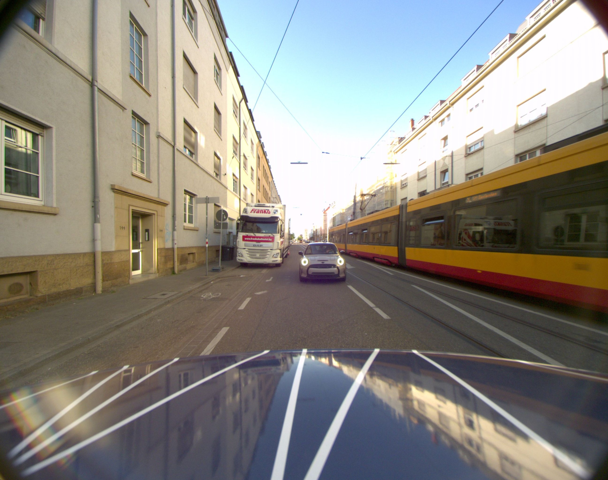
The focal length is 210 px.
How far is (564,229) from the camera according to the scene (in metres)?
3.97

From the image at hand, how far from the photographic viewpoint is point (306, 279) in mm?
7304

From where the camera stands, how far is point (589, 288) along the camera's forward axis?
3.61 m

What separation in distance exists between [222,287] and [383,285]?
5698 millimetres

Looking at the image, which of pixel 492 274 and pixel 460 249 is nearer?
pixel 492 274

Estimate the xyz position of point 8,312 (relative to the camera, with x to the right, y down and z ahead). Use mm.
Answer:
(-5482, 1284, 3941)

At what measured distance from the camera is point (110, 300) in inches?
218

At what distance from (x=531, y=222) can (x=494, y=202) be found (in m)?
2.38

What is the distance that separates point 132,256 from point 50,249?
2.84 m

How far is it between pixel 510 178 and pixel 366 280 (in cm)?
519

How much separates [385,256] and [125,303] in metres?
11.1

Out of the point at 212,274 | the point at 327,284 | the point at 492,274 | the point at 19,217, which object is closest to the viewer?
the point at 19,217

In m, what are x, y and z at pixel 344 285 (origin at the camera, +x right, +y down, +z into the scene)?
(1.41, 1.57, 7.73)

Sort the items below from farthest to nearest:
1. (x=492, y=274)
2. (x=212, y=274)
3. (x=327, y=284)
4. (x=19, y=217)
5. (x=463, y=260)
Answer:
(x=212, y=274), (x=327, y=284), (x=463, y=260), (x=492, y=274), (x=19, y=217)

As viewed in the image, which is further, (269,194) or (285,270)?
(269,194)

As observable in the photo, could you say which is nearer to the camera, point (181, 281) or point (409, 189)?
point (181, 281)

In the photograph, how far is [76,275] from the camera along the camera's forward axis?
508 cm

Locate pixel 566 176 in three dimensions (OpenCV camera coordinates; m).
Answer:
(4.89, -1.23, 4.00)

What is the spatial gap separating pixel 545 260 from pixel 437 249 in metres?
3.26

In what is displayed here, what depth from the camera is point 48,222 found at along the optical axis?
451 cm

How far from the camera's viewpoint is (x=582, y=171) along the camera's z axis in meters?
3.75

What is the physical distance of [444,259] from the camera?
23.4 feet

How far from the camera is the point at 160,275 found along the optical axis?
824cm
